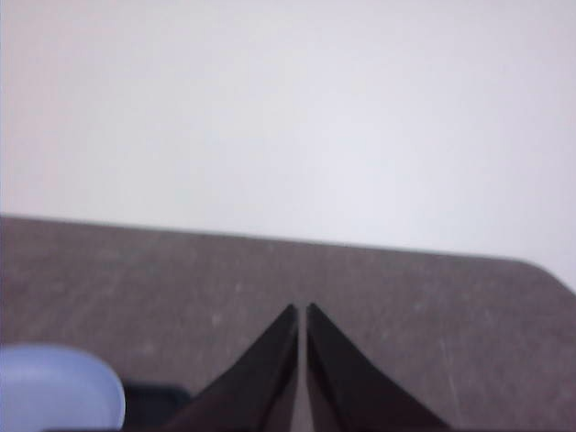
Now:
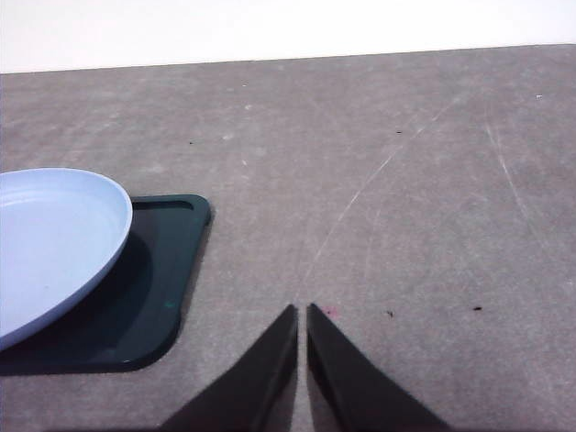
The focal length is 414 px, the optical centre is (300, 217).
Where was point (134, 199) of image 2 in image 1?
[126, 384]
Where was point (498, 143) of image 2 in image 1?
[450, 362]
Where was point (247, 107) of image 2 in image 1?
[237, 288]
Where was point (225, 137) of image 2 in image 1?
[214, 319]
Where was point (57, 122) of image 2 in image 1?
[63, 281]
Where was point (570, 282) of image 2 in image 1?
out of view
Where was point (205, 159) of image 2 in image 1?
[194, 343]
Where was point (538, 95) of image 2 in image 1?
[487, 313]
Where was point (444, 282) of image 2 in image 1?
out of view
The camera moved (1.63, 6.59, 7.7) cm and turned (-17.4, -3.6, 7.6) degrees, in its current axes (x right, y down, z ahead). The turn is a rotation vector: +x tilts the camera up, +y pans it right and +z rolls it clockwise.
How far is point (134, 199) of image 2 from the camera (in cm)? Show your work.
Match in image 1: (126, 384)
Lens distortion: small
Without the rotation = (126, 384) rotated by (17.4, 3.6, -7.6) degrees = (181, 266)
Shift in y = 266 − 199 = 67 px
Pixels from centre = 266 − 217 = 49 px
Depth = (focal length × move down − pixels from centre × move ahead) / shift = (414 × 6.59 − 49 × 7.7) / 67 = (2728.26 − 377.3) / 67 = 2350.96 / 67 = 35.1 cm
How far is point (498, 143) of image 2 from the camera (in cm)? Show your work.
Match in image 1: (450, 362)
Lens distortion: small
Without the rotation = (450, 362) rotated by (17.4, 3.6, -7.6) degrees = (481, 211)
Shift in y = 211 − 143 = 68 px
Pixels from centre = 211 − 217 = -6 px
Depth = (focal length × move down − pixels from centre × move ahead) / shift = (414 × 6.59 − (-6) × 7.7) / 68 = (2728.26 − (-46.2)) / 68 = 2774.46 / 68 = 40.8 cm
